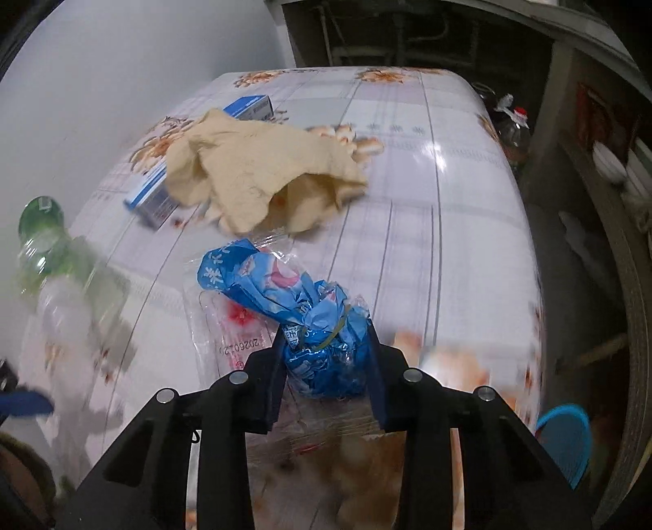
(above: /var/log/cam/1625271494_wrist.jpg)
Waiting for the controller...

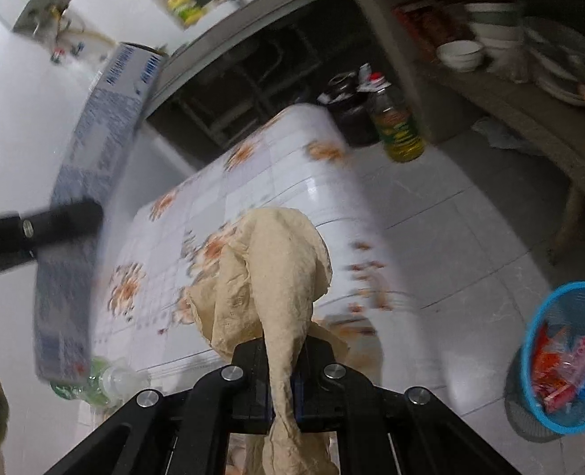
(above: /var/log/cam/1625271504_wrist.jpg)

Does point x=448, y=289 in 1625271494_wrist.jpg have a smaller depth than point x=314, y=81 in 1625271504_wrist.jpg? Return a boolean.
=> True
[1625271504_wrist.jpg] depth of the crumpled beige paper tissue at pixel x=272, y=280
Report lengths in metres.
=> 0.100 m
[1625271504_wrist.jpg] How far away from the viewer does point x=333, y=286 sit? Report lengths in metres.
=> 0.245 m
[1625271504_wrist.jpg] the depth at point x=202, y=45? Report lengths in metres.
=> 0.772 m
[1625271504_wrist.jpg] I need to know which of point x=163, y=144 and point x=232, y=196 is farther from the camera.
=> Point x=163, y=144
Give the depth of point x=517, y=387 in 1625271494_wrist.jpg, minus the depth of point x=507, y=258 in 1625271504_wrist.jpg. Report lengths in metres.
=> -0.464 m
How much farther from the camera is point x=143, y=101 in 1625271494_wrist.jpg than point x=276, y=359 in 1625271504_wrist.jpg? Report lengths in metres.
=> 0.242 m
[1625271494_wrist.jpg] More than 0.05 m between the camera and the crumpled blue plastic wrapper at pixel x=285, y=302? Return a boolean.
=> True
